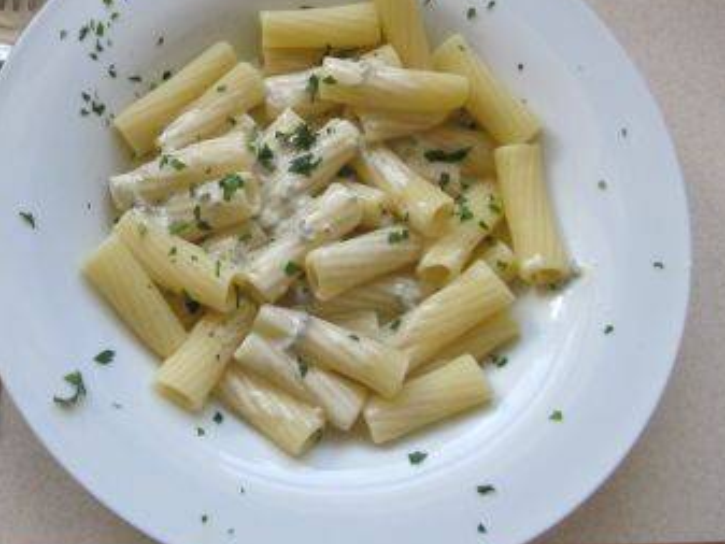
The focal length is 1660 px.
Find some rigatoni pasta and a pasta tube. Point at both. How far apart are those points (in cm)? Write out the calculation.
Rigatoni pasta: pixel (332, 224), depth ≈ 59.2 cm
Pasta tube: pixel (390, 87), depth ≈ 60.4 cm
Difference across the image ≈ 5.5 cm
Depth difference = 60.4 − 59.2 = 1.2 cm
Straight-line distance = √(difference across the image² + depth difference²) = √(5.5² + 1.2²) = 5.6 cm
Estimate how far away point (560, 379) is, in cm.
57.7
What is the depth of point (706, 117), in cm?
66.6
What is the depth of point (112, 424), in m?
0.564
